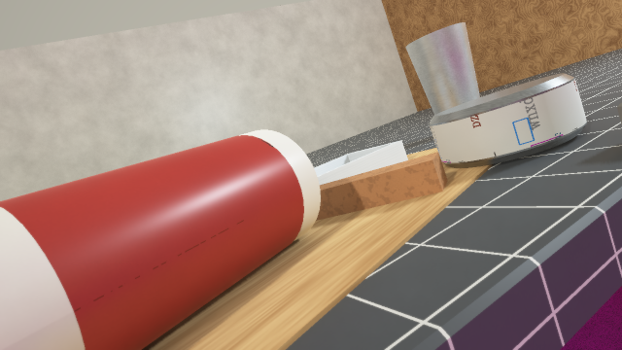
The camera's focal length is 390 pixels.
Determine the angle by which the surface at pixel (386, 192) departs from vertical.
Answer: 0°.
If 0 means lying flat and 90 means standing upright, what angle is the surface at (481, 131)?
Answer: 90°.
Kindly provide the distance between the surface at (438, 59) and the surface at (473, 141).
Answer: 22.7 cm.
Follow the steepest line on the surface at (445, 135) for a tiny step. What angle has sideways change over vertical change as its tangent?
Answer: 0°.
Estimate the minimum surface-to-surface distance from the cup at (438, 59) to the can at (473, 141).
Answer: 14.2 cm.
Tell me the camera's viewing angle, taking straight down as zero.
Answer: 85°.
